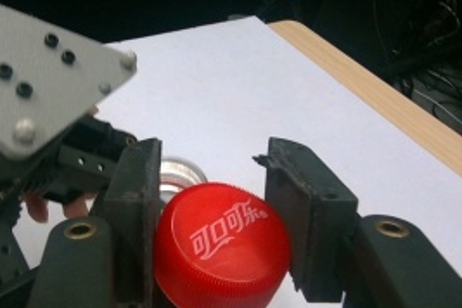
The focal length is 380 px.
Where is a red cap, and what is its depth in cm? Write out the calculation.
Pixel: (220, 243)
Edge pixels: (159, 224), (280, 284)
Span in the image = sqrt((280 - 159)^2 + (284 - 224)^2) = 135 px
Physical span: about 2.8 cm
Distance from the camera = focal length * physical span / span in the image = 380 * 2.8 / 135 = 7.9 cm
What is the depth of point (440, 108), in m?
1.60
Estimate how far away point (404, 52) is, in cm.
170.1
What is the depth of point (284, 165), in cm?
8.9
